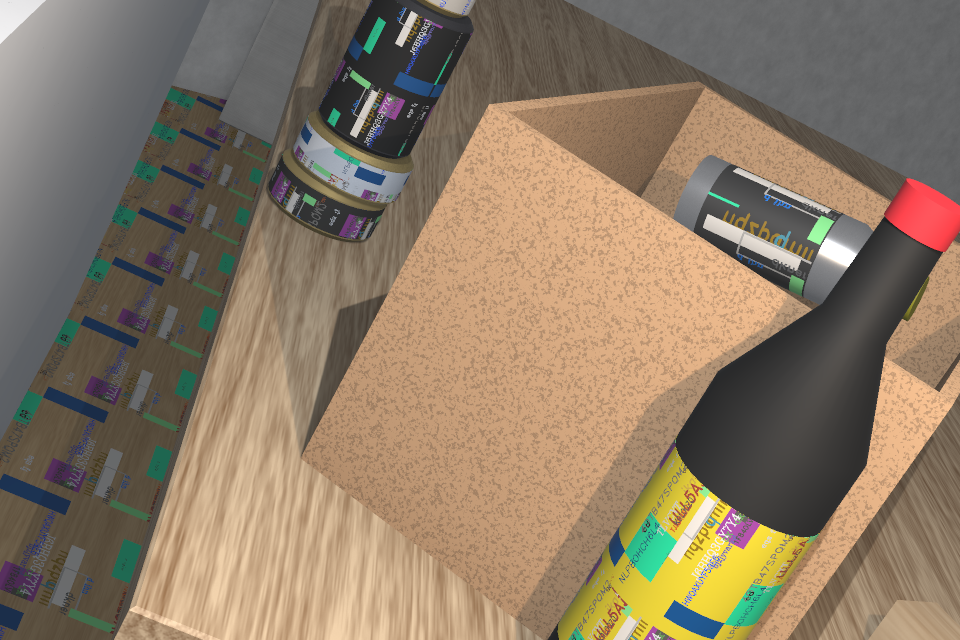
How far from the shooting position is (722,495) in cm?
67.3

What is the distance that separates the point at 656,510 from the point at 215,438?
25.1 centimetres

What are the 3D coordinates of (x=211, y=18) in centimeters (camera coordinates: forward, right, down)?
(393.3, -67.0, -75.2)

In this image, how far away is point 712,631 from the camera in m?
0.694

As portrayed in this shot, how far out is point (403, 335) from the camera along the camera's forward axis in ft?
2.656

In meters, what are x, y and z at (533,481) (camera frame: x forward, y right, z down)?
(0.794, 0.027, 0.081)

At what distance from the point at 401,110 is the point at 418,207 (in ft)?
0.647

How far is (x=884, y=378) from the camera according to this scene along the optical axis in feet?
2.348

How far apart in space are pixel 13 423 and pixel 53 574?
0.342 m

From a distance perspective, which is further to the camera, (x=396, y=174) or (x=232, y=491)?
(x=396, y=174)

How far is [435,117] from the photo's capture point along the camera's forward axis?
1.554 meters

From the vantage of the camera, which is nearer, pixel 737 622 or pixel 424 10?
pixel 737 622

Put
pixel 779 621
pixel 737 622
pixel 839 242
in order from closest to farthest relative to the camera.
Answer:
pixel 737 622 < pixel 779 621 < pixel 839 242

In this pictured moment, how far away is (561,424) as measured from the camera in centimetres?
78.3

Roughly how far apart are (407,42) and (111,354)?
1706mm

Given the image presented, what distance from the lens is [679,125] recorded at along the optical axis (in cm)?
110.6

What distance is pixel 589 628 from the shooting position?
71.5 cm
